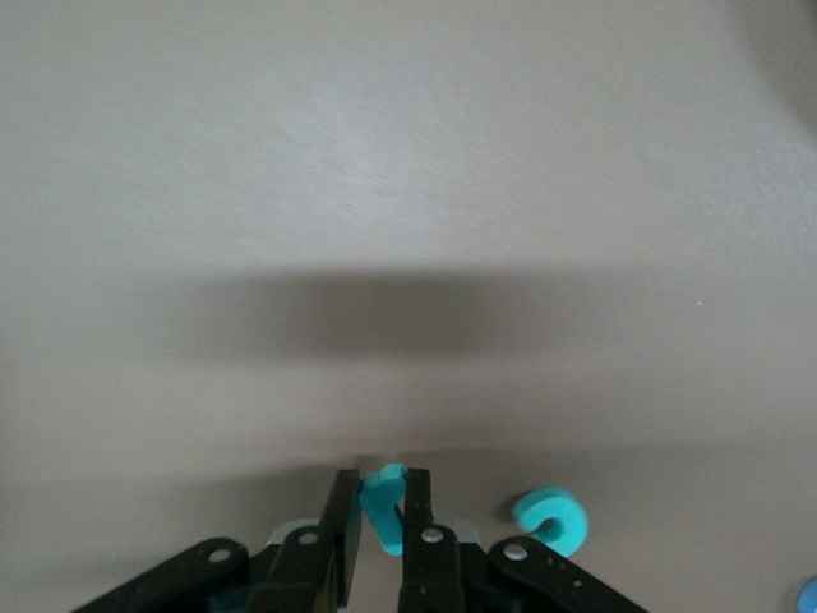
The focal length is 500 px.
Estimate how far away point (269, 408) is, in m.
0.17
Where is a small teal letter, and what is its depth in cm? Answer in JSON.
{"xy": [383, 517], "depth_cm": 15.6}
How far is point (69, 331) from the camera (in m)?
0.16
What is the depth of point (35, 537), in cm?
16.7
